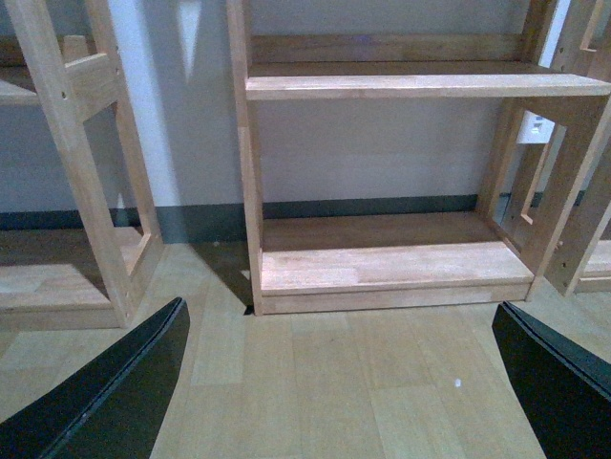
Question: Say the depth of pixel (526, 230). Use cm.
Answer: 94.3 centimetres

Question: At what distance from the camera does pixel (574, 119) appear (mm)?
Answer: 686 millimetres

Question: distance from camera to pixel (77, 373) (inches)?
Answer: 2.7 inches

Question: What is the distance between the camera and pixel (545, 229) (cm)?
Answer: 77.4 centimetres

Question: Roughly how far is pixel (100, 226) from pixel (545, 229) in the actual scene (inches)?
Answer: 33.9 inches

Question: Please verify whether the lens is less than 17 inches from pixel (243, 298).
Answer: no

